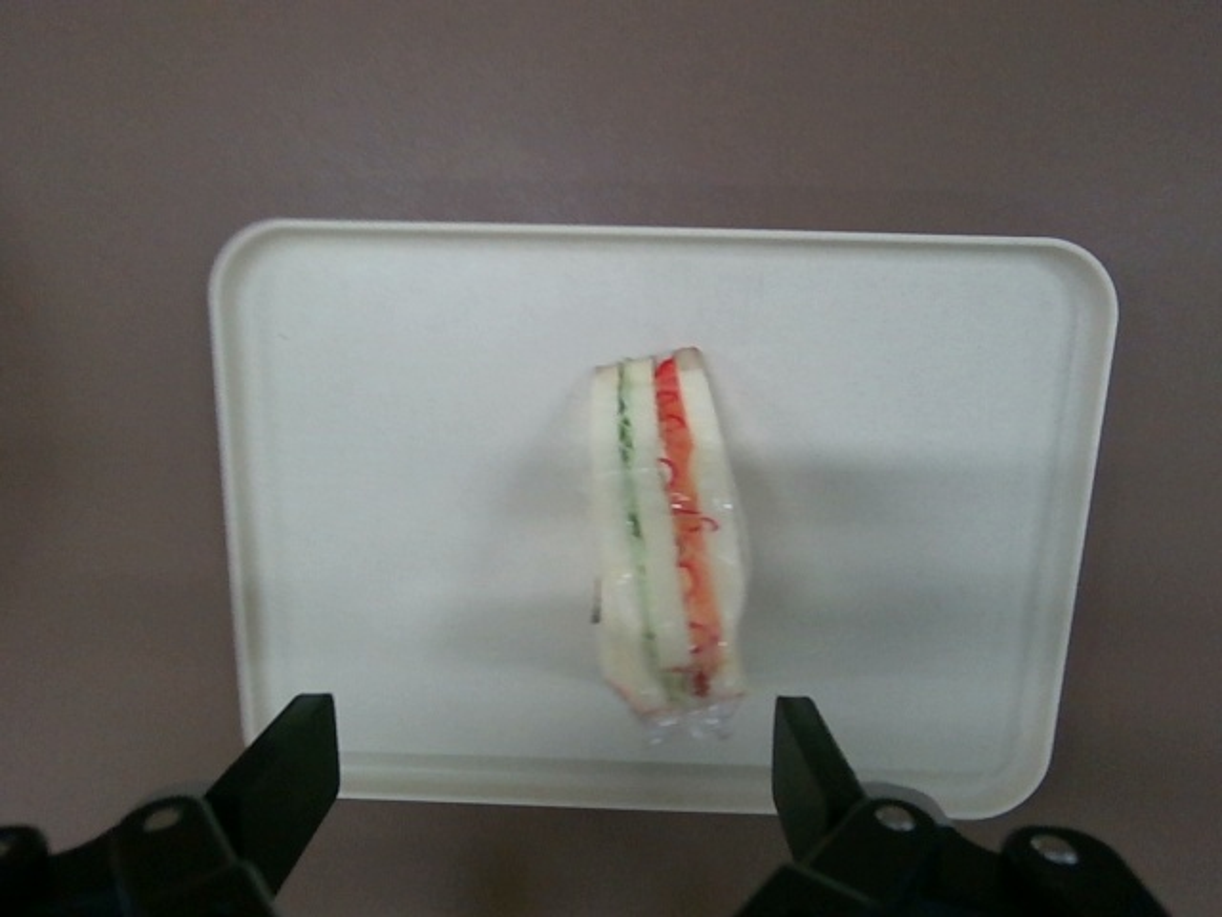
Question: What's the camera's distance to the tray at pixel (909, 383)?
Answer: approximately 12.6 in

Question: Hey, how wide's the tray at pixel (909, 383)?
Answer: approximately 10.6 in

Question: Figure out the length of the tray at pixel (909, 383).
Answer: approximately 15.2 in

